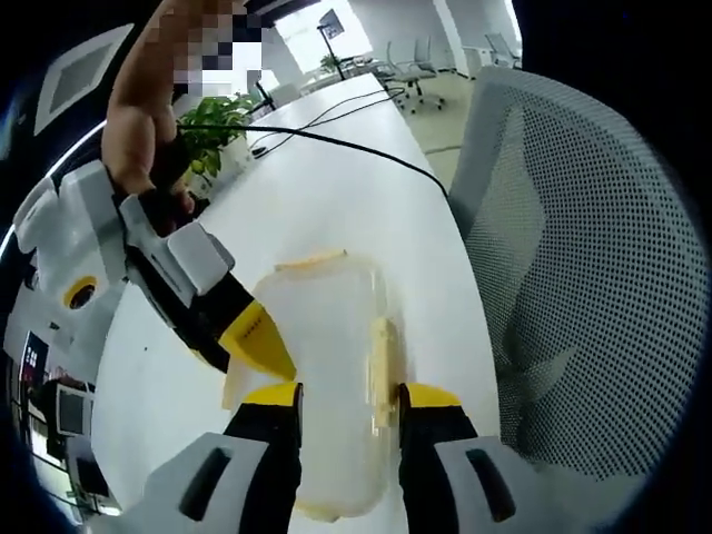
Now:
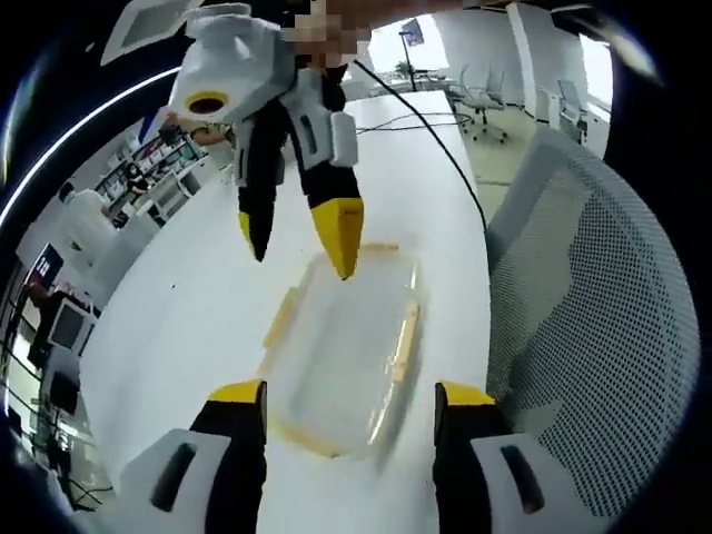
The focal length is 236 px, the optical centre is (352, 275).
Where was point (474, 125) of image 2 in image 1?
[409, 98]
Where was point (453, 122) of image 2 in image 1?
[387, 98]
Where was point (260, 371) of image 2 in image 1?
hidden
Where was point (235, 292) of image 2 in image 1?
hidden
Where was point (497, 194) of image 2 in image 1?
[450, 159]
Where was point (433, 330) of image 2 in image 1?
[415, 334]
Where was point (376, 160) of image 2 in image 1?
[313, 158]
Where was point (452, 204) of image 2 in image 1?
[402, 181]
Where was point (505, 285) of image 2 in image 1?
[485, 255]
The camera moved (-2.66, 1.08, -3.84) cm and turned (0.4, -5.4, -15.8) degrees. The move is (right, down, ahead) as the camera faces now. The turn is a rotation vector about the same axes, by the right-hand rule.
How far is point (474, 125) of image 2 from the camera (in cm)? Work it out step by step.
In image 1: (409, 98)
Lens distortion: too large to triangulate
Depth by eye ≈ 272.6 cm
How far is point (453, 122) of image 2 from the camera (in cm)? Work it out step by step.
In image 1: (387, 98)
Lens distortion: too large to triangulate
Depth by eye ≈ 63.7 cm
